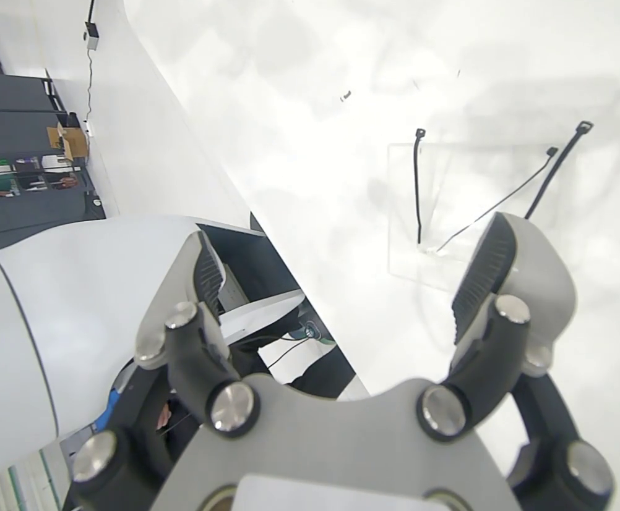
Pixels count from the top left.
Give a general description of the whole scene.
A grey and black two-fingered gripper is open above a white surface, where thin black strips resembling cable ties lie on or near a faint transparent square. To the left are a smooth white rounded object and dark shelves holding assorted items, including a brown cardboard box.
Camera distance of the spot at pixel x=47, y=49?
Roughly 3.59 m.
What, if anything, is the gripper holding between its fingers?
Nothing; its fingers are open and empty
Find the distance between the table @ x=317, y=213 and the camera.
Close to 0.28 m.
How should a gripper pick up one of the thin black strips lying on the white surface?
Pinch it gently across its narrow width
